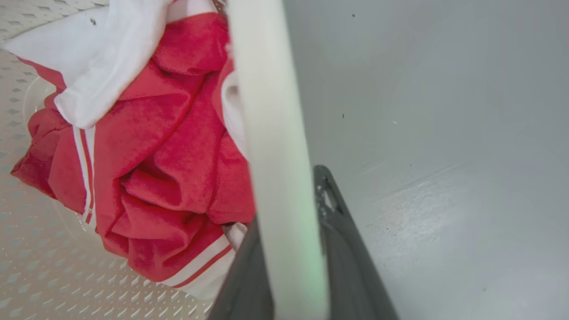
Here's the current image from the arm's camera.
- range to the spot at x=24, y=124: 0.23 m
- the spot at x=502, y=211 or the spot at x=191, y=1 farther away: the spot at x=502, y=211
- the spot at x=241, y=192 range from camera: 0.18 m
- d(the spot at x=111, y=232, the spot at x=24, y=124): 0.14 m
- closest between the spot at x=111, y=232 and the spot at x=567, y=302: the spot at x=111, y=232
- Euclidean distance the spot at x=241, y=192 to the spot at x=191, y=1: 0.12 m
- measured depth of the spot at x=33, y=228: 0.23 m
